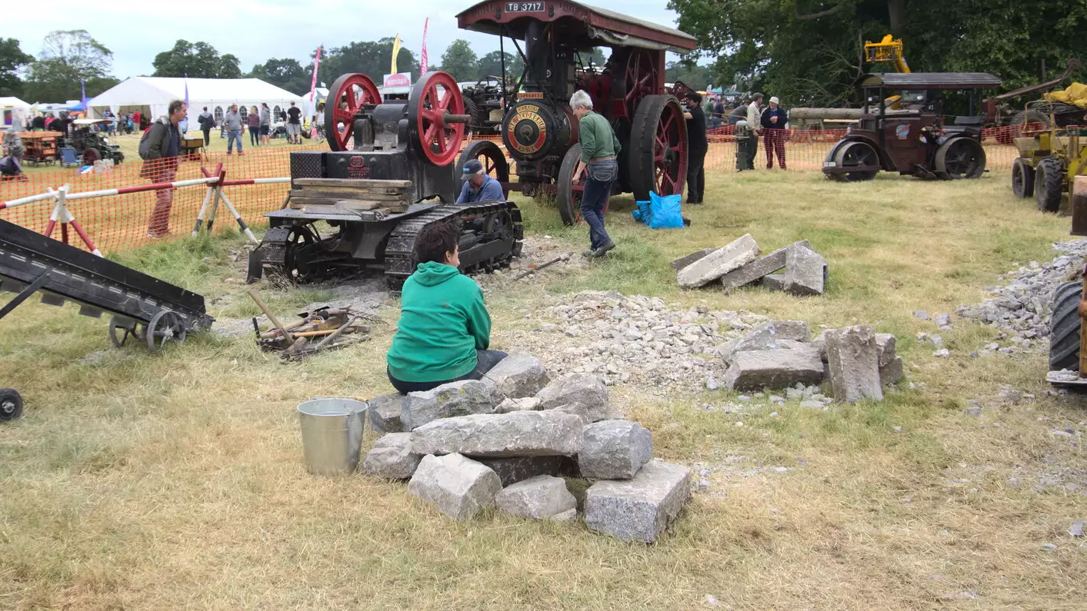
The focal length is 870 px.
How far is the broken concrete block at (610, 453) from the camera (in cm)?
376.8
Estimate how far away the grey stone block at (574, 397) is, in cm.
447.7
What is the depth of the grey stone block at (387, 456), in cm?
414.1
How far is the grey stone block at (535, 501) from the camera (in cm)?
376.4
